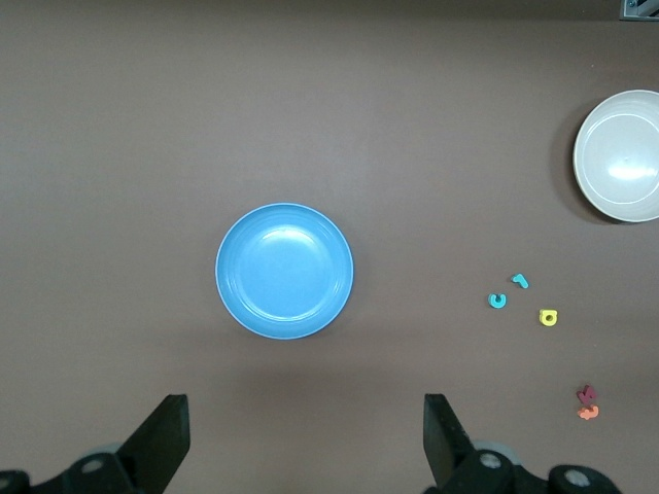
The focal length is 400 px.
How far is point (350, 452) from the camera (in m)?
0.62
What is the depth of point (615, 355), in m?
0.63
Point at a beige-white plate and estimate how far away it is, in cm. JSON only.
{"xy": [620, 154], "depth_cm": 61.7}
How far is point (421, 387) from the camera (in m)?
0.62
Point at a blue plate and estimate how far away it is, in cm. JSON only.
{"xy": [283, 271], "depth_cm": 59.4}
